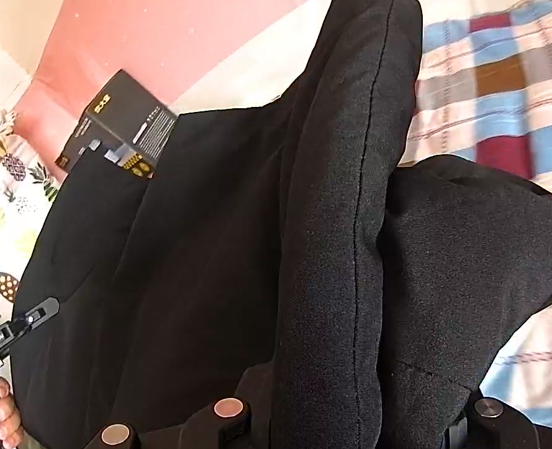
closest to lens, the spot at (330, 352) or the spot at (199, 35)	the spot at (330, 352)
range to the spot at (341, 303)	3.0 inches
camera-to-spot at (482, 423) distance	2.6 inches
the spot at (60, 314) observed depth	15.0 inches
depth at the spot at (193, 34)	30.1 inches
distance from the spot at (193, 34) to the spot at (303, 389)	33.4 inches
measured depth of the spot at (303, 389)	2.8 inches
